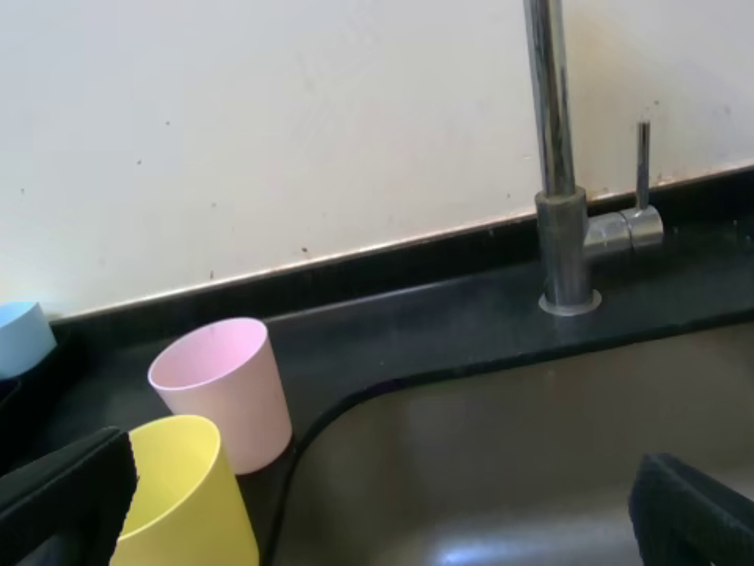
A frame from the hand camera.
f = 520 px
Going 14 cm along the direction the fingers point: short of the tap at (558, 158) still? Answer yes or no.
yes

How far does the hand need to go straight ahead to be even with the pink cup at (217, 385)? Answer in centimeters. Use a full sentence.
Looking down the gripper's axis, the fingertips are behind the pink cup at (217, 385) by 17.5 cm.

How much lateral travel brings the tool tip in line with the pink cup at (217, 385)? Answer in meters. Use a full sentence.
The side-to-side move that centers the gripper on the pink cup at (217, 385) is 0.104 m left.

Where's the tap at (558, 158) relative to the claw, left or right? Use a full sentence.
With the gripper as reference, the tap at (558, 158) sits to the right.

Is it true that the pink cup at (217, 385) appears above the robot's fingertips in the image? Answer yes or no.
Yes.

